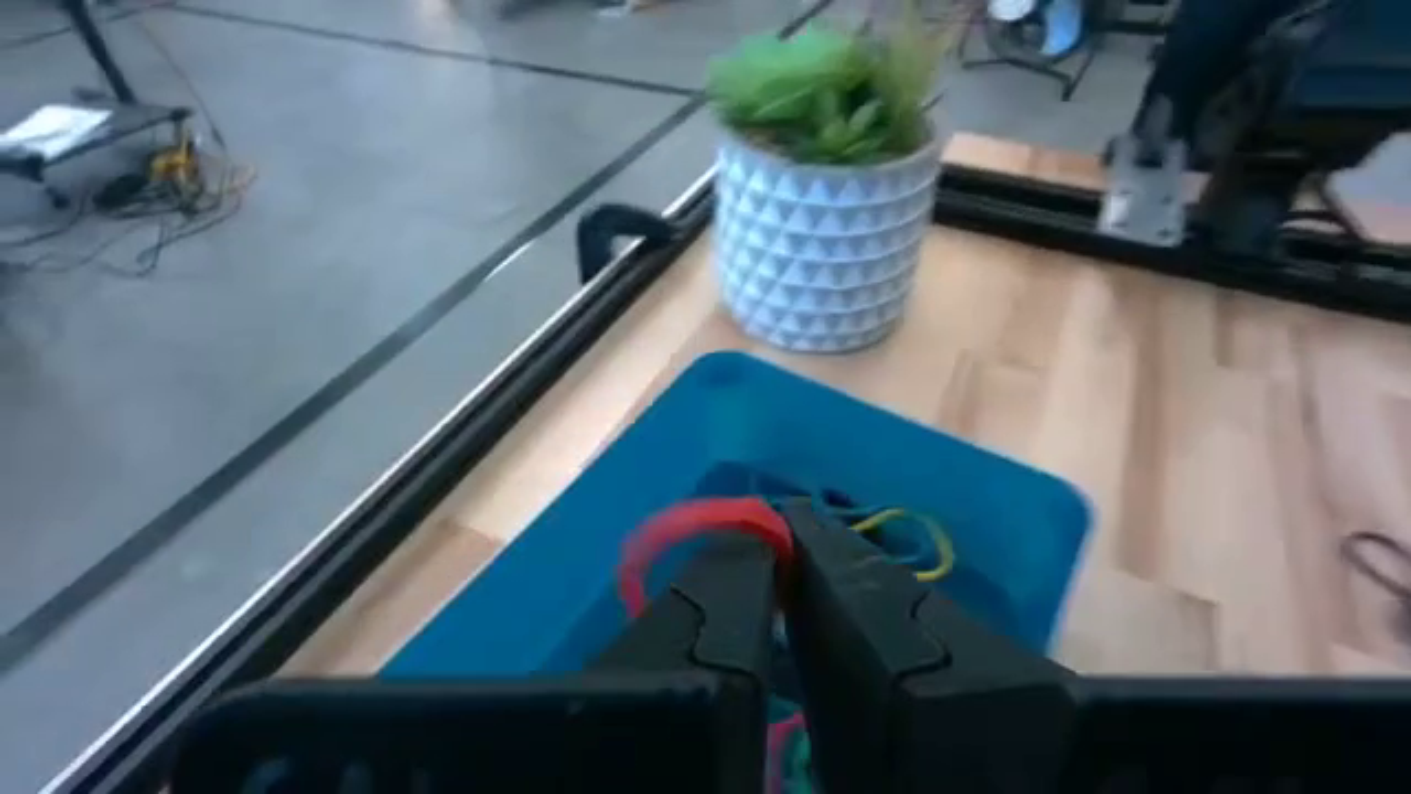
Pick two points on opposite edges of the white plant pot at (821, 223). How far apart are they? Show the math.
Real size ≈ 12.1 cm
Opposite edges: (715, 240), (918, 247)
Size in the image = √((918 − 715)² + (247 − 240)²) = 203 px
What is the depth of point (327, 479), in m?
1.54
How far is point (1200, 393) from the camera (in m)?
0.42
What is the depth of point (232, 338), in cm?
189.7
